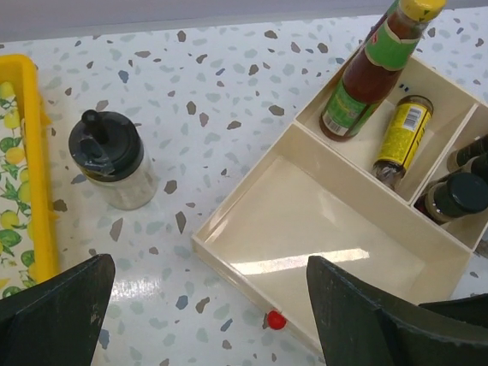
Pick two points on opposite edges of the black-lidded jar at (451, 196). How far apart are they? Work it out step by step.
Real size ≈ 3.8 cm
Edges: (446, 180), (458, 217)
Apparent size = √((458 − 446)² + (217 − 180)²) = 39 px
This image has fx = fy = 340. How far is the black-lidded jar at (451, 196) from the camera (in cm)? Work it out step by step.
Distance = focal length × real size ÷ apparent size = 340 × 3.8 ÷ 39 = 33.1 cm
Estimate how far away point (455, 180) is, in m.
0.317
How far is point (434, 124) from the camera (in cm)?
42.7
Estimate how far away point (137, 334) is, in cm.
35.1
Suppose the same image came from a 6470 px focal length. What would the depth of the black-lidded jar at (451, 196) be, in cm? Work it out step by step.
Distance = focal length × real size ÷ apparent size = 6470 × 3.8 ÷ 39 = 630.4 cm
